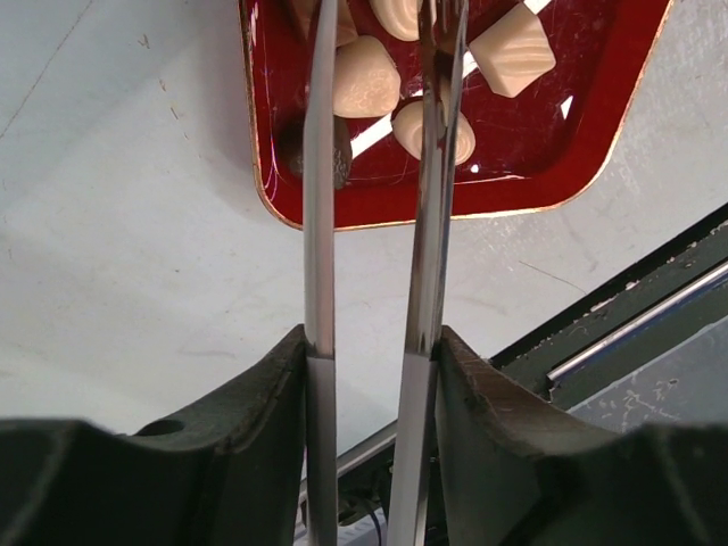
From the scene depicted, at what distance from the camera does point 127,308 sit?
0.250m

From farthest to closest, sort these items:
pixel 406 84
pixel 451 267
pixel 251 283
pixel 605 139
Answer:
pixel 451 267 > pixel 251 283 > pixel 605 139 > pixel 406 84

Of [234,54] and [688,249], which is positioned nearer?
[234,54]

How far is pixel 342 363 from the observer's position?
12.66 inches

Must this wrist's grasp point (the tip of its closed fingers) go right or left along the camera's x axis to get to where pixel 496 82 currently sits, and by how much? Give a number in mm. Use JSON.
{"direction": "right", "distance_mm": 53}

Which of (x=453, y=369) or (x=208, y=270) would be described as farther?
(x=208, y=270)

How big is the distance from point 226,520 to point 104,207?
7.38 inches

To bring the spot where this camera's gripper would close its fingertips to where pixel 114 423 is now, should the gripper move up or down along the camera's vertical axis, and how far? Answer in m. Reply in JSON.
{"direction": "down", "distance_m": 0.075}

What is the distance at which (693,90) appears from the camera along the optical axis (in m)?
0.245

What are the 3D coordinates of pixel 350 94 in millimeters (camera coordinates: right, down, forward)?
(-5, -68, 186)

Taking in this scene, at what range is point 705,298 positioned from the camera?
372mm

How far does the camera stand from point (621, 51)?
0.690 feet

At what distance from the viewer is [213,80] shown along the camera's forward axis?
188 mm

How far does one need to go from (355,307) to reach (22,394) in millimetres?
188

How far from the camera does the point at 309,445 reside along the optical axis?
0.120 metres

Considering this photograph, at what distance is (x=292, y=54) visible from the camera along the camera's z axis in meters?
0.183

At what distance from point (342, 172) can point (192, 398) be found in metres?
0.185

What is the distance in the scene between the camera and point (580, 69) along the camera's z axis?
0.221 metres

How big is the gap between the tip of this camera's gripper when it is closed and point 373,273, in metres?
0.127

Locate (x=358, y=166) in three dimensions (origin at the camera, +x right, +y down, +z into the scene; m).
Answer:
(-0.002, -0.049, 0.226)

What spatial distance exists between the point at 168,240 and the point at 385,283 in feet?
0.386

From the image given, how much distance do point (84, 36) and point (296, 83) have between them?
7.3 cm

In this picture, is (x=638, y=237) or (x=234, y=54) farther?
(x=638, y=237)

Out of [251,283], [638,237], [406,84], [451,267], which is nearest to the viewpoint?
[406,84]

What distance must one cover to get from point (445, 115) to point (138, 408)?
0.268 metres

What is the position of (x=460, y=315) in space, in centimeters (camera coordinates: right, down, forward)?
(6.3, 2.8, 31.9)

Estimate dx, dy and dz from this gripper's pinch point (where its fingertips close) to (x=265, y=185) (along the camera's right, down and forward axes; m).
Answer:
(-0.043, -0.053, 0.050)
